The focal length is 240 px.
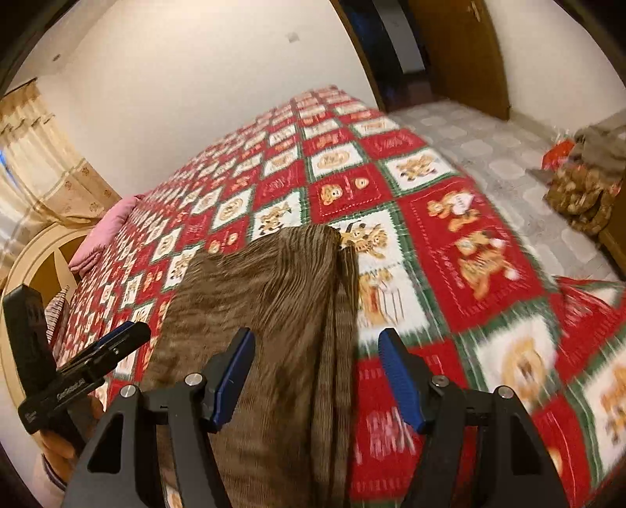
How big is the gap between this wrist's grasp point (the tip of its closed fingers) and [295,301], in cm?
4.4

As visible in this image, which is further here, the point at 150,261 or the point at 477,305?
the point at 150,261

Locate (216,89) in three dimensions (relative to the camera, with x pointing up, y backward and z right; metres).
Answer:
(1.439, -1.402, -0.781)

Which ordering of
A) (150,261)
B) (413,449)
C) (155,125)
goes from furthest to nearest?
(155,125) > (150,261) > (413,449)

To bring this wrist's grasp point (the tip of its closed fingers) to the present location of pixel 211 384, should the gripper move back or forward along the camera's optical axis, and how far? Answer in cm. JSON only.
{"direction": "back", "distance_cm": 5.6}

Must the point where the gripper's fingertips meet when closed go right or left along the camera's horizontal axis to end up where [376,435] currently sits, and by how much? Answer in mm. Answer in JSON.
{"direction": "right", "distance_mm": 34}

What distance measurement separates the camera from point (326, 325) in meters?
0.153

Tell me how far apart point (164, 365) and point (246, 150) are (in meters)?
0.586

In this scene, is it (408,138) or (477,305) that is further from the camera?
(408,138)

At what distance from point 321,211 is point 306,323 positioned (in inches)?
5.93

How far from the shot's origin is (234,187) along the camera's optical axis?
1.431ft

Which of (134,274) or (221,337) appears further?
(134,274)

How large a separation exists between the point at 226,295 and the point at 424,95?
115.36 inches

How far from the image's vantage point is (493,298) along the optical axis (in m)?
0.126

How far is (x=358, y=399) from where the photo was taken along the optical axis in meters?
0.130

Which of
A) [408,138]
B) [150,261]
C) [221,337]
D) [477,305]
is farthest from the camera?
[150,261]

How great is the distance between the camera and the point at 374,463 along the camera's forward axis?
0.100 m

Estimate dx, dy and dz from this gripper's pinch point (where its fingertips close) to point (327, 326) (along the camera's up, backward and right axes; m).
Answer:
(-0.001, -0.023, 0.007)

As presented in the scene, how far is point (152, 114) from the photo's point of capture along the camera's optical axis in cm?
134.5

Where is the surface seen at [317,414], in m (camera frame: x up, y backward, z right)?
(-0.082, -0.118, 0.002)

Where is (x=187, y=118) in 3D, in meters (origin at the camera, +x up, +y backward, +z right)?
(1.245, -1.497, -1.056)

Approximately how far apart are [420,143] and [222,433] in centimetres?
38.7

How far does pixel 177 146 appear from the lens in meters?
1.621

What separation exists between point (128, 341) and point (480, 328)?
246 millimetres

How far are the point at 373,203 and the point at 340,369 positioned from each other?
167mm

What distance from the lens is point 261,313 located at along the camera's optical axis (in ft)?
0.592

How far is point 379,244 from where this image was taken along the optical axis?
199mm
